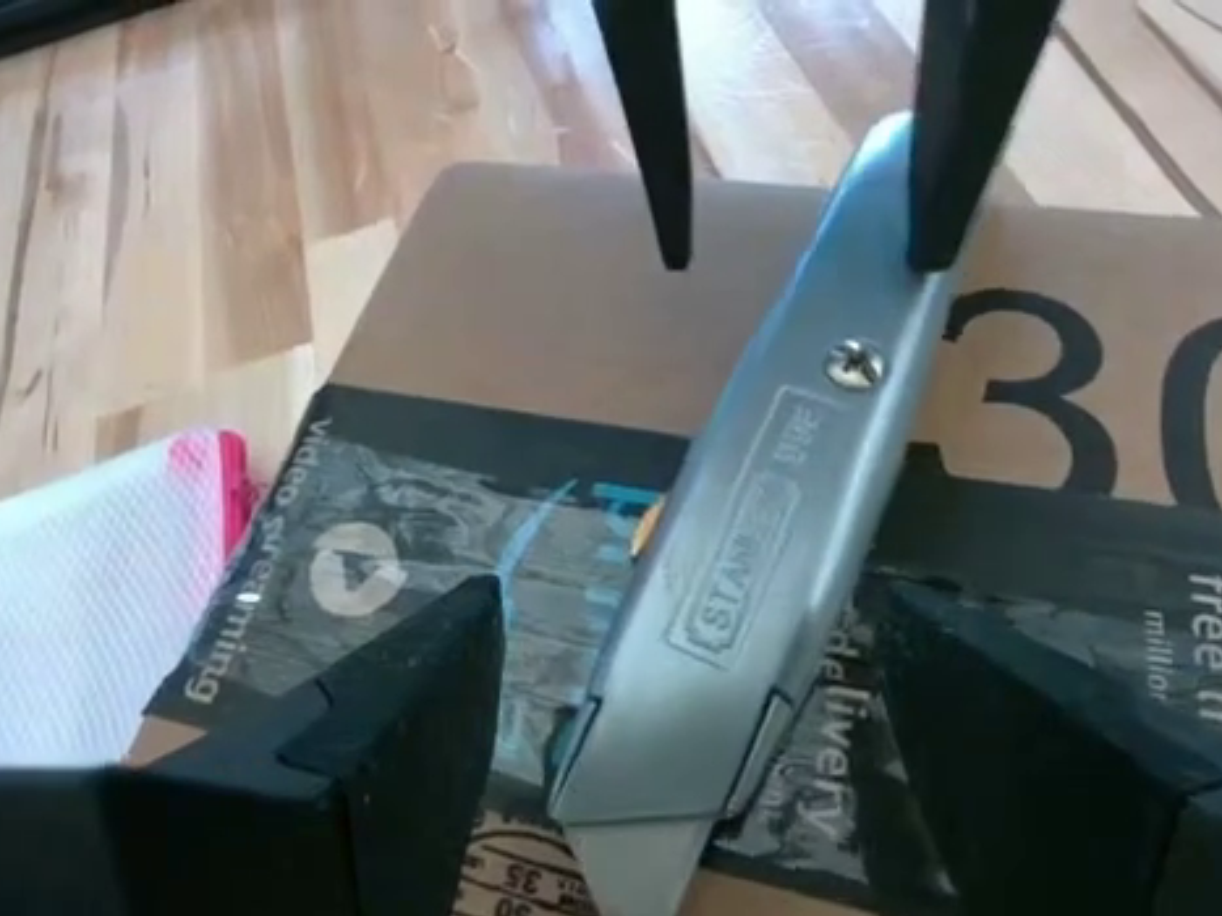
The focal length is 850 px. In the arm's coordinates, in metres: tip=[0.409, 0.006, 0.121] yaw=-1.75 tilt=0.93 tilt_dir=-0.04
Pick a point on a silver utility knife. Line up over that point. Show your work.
Silver utility knife: pixel (752, 561)
Spot straight below the gripper: (685, 671)
Gap right in the picture ≈ 0.010 m
Gap up in the picture ≈ 0.015 m
Picture right, in the arm's axes = (cos(yaw), sin(yaw)) = (cos(-1.75), sin(-1.75)) = (-0.178, -0.984)
Picture up, in the arm's axes = (-sin(yaw), cos(yaw)) = (0.984, -0.178)
Move = gap right · picture right + gap up · picture up = 0.010 · (-0.178, -0.984) + 0.015 · (0.984, -0.178) = (0.013, -0.013) m
New position = tip + move = (0.409, 0.006) + (0.013, -0.013) = (0.422, -0.007) m
Length of the move = √(0.013² + (-0.013)²) = 0.018 m
Already lined up (within 0.02 m)? 0.018 < 0.02, so yes
